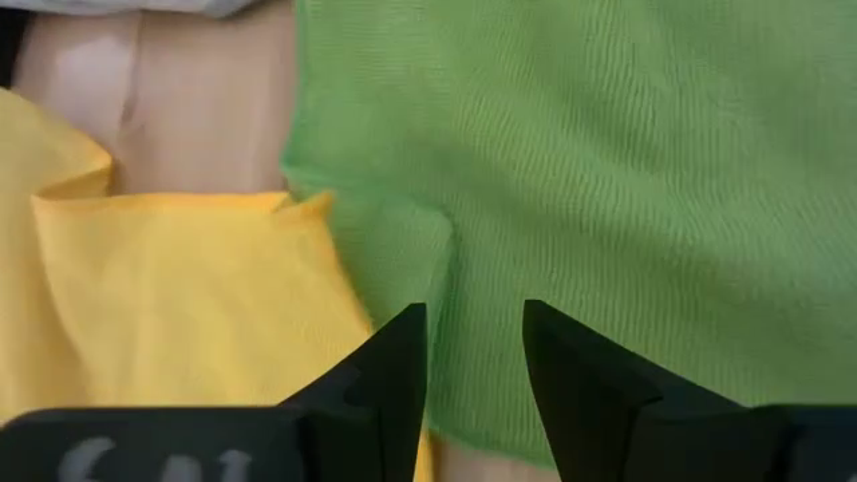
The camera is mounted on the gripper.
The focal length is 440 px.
Could you estimate how far the green towel at (581, 153) is from the fingertips of the gripper? Tell me briefly.
Roughly 6.8 cm.

Should the hand be moved left or right to match up with the soft yellow microfiber towel at (180, 303)? Tell me briefly.
Looks like left.

Would moving the gripper 10 cm in its pointing direction leave it still before the soft yellow microfiber towel at (180, 303)?
no

